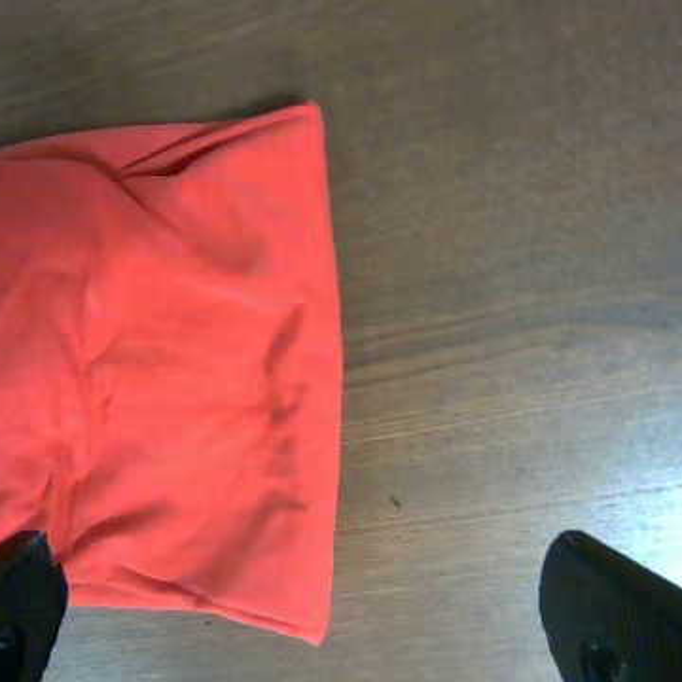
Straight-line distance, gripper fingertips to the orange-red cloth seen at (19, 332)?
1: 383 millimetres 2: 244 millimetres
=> 2
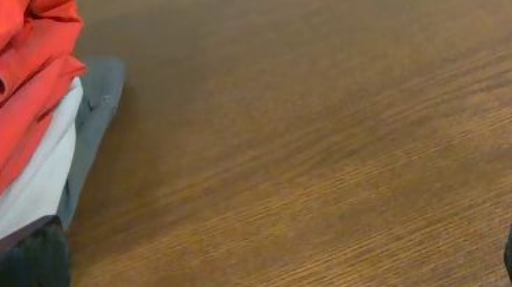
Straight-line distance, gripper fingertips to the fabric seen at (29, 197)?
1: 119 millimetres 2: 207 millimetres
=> 2
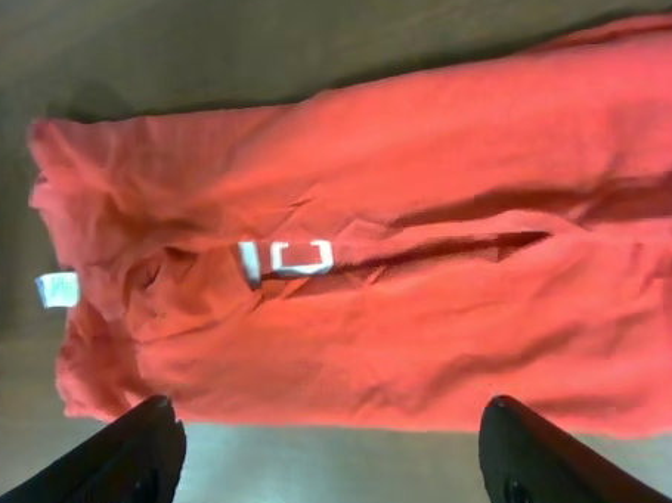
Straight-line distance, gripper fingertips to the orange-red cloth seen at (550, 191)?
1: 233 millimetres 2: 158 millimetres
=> 1
